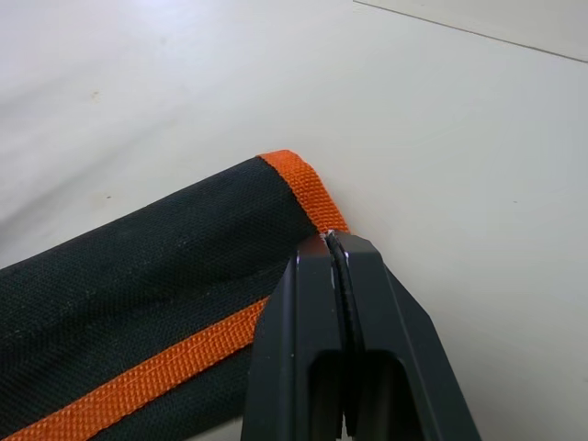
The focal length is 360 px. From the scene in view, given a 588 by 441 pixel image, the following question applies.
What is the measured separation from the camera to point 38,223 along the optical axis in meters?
0.136

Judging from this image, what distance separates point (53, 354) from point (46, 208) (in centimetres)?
6.9

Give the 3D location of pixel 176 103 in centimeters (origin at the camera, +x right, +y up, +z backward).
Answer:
(-5.4, 5.2, -16.6)

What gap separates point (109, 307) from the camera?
0.100 metres

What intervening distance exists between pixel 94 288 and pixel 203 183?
0.044 m

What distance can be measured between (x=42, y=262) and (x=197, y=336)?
0.057 metres

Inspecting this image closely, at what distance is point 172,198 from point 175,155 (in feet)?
0.113

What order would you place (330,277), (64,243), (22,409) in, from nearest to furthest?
1. (330,277)
2. (22,409)
3. (64,243)

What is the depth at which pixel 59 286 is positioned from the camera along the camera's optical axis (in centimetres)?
10.3

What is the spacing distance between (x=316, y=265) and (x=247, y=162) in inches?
2.25

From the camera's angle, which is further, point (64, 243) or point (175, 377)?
point (64, 243)

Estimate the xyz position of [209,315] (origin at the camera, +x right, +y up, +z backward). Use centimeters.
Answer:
(-2.2, -2.6, -9.7)

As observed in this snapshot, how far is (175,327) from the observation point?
96mm

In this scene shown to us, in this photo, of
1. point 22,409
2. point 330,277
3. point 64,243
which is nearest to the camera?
point 330,277

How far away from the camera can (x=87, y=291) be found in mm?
101

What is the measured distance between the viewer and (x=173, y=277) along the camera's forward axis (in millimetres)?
102

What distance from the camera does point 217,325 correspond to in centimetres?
9.4

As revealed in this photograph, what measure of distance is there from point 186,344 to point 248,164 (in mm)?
57

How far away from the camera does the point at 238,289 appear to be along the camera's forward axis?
0.101 meters

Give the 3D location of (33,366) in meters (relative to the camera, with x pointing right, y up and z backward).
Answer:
(-0.069, -0.040, -0.095)

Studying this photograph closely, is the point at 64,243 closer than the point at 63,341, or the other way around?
the point at 63,341

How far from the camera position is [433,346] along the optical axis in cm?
6.0
